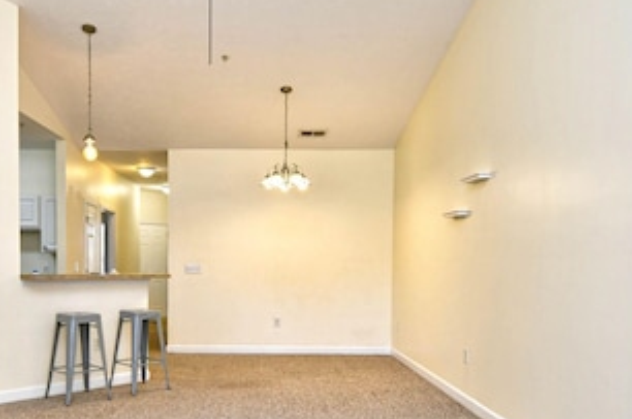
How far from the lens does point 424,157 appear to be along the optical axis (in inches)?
229

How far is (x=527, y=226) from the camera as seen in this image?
3458 millimetres

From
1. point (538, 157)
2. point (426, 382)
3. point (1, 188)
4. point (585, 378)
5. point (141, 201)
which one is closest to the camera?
point (585, 378)

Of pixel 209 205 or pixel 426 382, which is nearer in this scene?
pixel 426 382

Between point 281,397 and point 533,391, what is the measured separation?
6.68ft

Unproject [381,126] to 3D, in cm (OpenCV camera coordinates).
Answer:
(70, -93, 662)

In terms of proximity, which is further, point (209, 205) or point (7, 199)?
point (209, 205)

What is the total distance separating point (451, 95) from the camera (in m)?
5.02

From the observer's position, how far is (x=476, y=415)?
4.06 m

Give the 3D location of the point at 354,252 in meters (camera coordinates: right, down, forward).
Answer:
(0.44, 0.58, 7.18)

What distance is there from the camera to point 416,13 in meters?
4.70

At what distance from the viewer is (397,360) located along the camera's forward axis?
21.5 feet

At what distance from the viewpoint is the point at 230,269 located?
22.9 feet

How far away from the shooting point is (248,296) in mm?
6970

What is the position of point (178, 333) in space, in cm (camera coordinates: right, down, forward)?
(-179, 160, 679)

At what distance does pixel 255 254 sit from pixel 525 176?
414cm

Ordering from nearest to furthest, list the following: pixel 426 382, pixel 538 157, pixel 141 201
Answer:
1. pixel 538 157
2. pixel 426 382
3. pixel 141 201

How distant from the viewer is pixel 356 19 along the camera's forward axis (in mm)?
4768

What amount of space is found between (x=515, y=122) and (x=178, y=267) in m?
4.58

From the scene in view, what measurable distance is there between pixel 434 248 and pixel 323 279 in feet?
6.95

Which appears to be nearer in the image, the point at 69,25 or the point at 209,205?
the point at 69,25

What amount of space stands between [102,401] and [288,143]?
3.94 m

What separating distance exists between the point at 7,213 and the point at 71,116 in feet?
7.44
